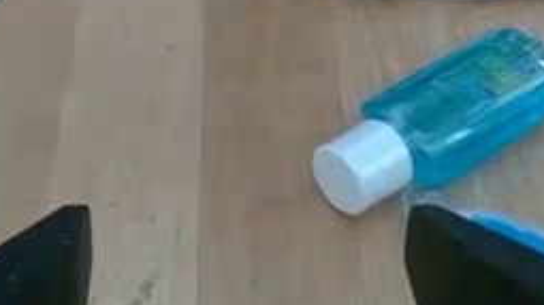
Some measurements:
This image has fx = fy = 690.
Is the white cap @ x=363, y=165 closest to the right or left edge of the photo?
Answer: right
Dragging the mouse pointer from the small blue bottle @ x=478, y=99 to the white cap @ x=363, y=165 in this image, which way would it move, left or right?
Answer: left
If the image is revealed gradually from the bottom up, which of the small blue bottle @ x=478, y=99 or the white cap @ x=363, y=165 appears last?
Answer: the small blue bottle
